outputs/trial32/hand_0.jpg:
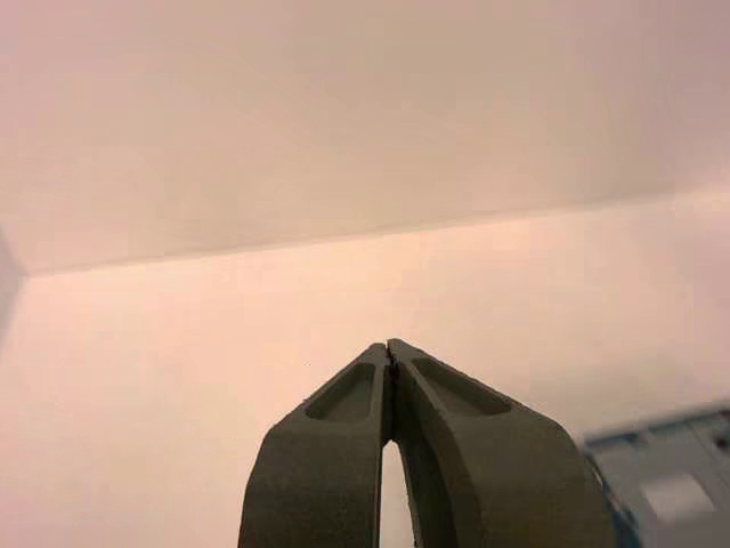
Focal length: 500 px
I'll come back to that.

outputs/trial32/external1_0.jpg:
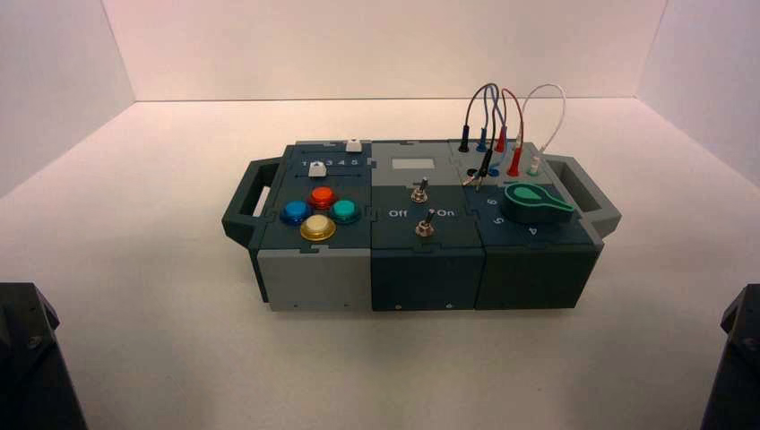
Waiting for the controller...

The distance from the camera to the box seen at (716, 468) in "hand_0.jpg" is 404 millimeters.
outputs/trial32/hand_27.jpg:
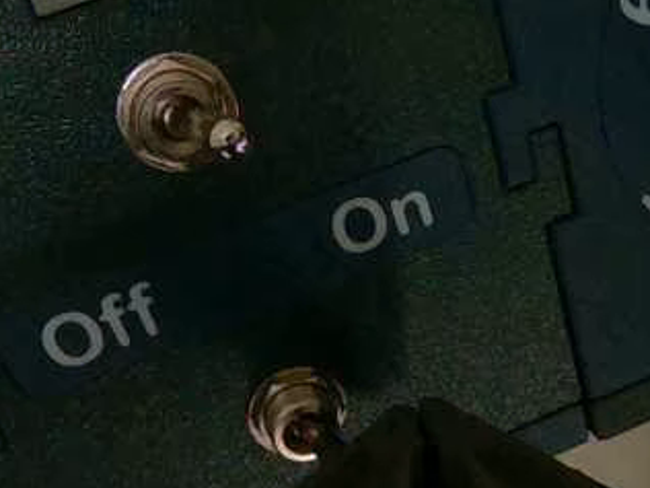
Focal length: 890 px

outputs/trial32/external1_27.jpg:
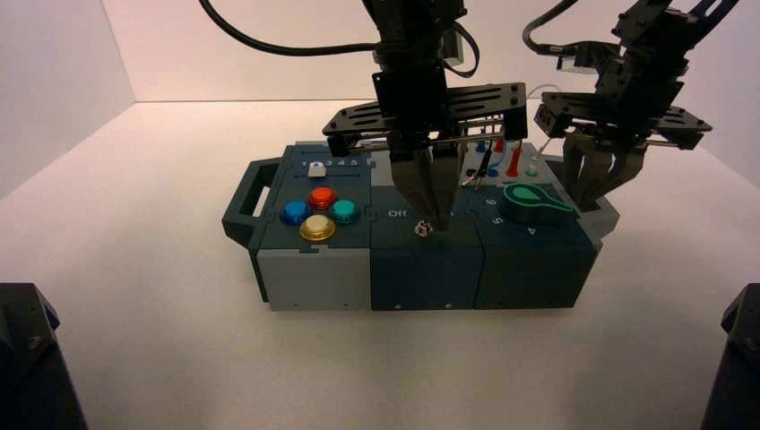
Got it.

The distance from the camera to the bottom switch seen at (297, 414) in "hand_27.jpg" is 145 millimeters.
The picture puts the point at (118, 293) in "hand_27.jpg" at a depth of 136 millimeters.
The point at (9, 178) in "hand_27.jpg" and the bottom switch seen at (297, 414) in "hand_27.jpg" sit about 57 millimeters from each other.
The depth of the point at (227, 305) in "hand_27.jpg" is 141 millimeters.
